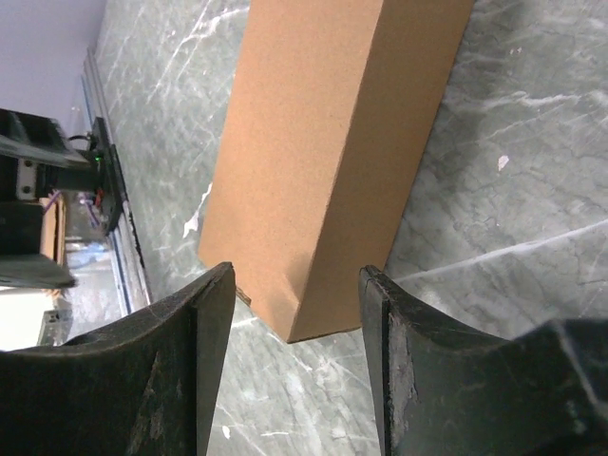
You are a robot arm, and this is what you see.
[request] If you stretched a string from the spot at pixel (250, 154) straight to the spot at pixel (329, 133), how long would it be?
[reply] 5.4 cm
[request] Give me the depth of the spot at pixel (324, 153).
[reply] 14.5 cm
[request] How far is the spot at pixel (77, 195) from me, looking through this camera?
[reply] 70.0 cm
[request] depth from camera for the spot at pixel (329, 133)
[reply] 14.3 cm
